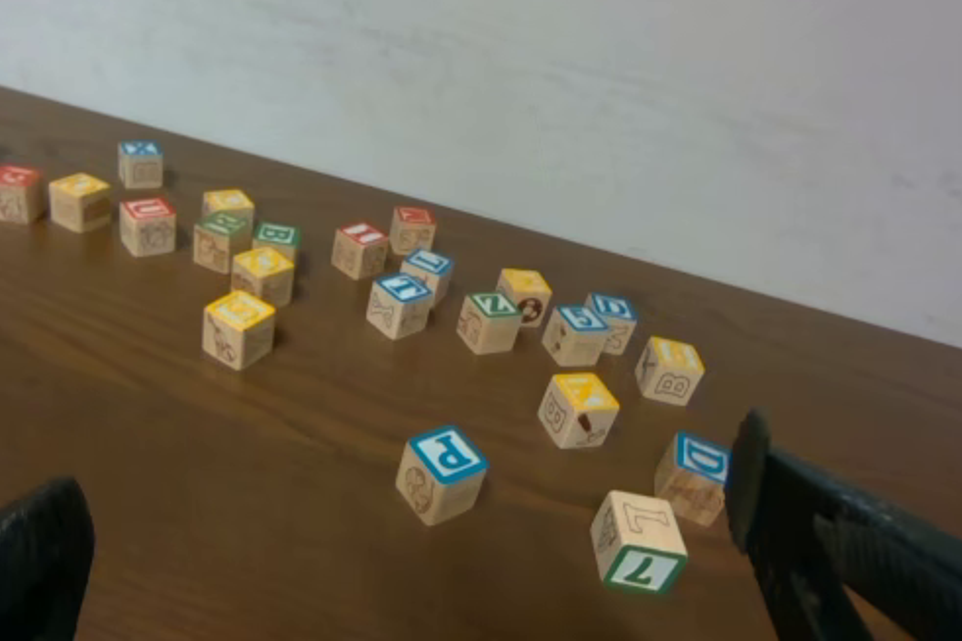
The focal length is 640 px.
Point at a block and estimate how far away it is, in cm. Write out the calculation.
Position in the image: (439, 475)
Opposite edges: (414, 439), (468, 509)
Size in pixels = sqrt((468 - 414)**2 + (509 - 439)**2) = 88 px
Physical size ~ 4.3 cm
Depth = focal length * physical size / size in pixels = 640 * 4.3 / 88 = 31.3 cm
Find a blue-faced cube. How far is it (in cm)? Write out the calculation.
Position in the image: (575, 334)
Opposite edges: (543, 336), (608, 336)
Size in pixels = 608 - 543 = 65 px
Physical size ~ 4.2 cm
Depth = focal length * physical size / size in pixels = 640 * 4.2 / 65 = 41.4 cm
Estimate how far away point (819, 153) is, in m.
0.525
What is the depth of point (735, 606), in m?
0.293
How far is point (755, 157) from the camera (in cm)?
53.8
